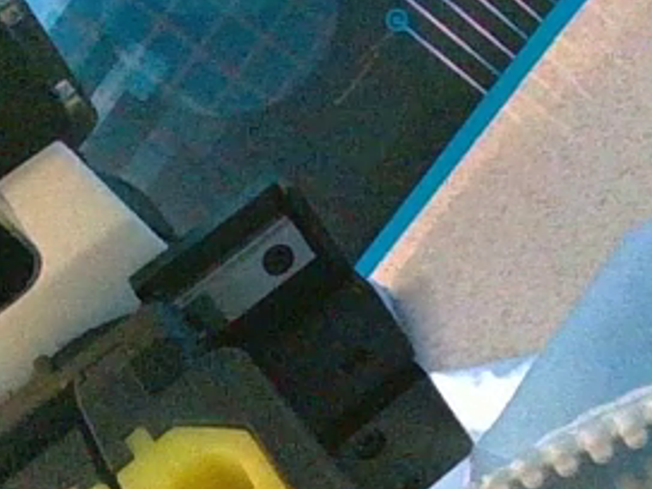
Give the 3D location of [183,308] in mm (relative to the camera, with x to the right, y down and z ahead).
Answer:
(-25, 11, 166)

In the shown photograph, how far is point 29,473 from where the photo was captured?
0.147 meters

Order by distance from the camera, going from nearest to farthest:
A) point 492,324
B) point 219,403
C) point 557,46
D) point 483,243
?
1. point 219,403
2. point 492,324
3. point 483,243
4. point 557,46

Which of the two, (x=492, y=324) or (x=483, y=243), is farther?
(x=483, y=243)

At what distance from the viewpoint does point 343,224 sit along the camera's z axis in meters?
0.779

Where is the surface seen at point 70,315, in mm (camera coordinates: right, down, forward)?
(-45, 13, 168)

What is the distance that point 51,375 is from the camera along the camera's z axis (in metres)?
0.156

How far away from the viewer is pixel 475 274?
559 millimetres

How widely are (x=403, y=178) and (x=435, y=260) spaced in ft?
0.537

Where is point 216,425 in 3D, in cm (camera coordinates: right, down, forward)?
(-1.6, 2.6, 13.5)

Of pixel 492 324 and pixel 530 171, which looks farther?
pixel 530 171

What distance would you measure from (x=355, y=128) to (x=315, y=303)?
0.597 m

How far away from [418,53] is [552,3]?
11.7 centimetres

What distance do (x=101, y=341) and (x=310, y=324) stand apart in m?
0.039

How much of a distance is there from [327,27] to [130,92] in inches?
6.33

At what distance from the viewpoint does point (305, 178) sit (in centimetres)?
76.7

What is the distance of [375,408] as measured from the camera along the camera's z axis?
0.178 m

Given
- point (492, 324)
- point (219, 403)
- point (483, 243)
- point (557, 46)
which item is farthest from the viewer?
point (557, 46)

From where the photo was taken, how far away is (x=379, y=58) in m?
0.750

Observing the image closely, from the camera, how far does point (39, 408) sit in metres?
0.150

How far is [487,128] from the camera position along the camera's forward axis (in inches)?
27.27

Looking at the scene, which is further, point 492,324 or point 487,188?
point 487,188

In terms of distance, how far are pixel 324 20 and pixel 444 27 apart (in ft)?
0.317
